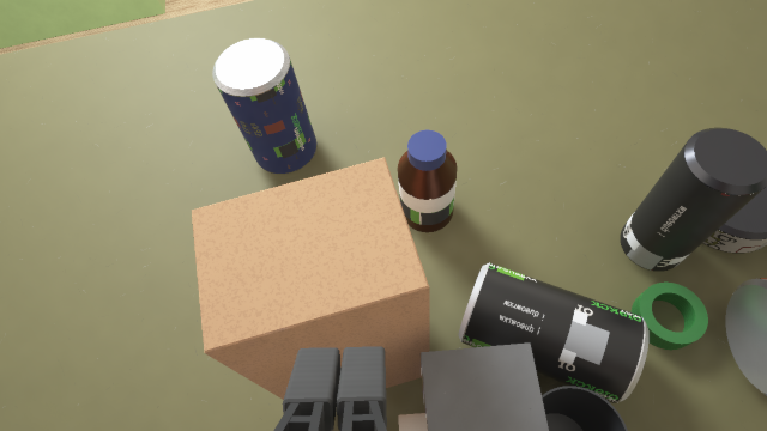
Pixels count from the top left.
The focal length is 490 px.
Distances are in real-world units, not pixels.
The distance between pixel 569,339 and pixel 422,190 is 6.1 in.
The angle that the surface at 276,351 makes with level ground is 90 deg.
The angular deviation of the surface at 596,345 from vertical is 73 deg.
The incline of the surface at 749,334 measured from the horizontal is 90 deg.
